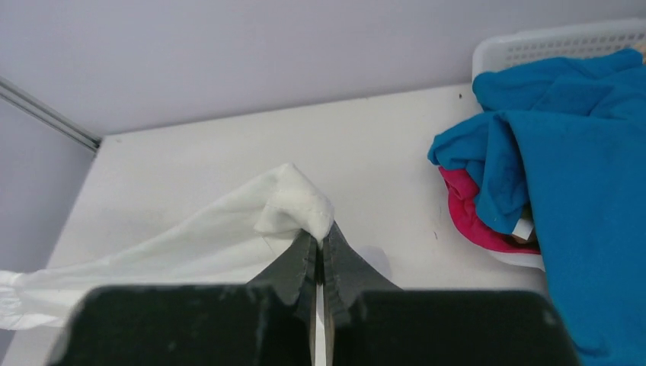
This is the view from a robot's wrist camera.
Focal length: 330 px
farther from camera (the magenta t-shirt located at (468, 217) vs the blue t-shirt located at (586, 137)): The magenta t-shirt.
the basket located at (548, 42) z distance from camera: 0.498 m.
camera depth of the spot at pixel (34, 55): 0.628 m.
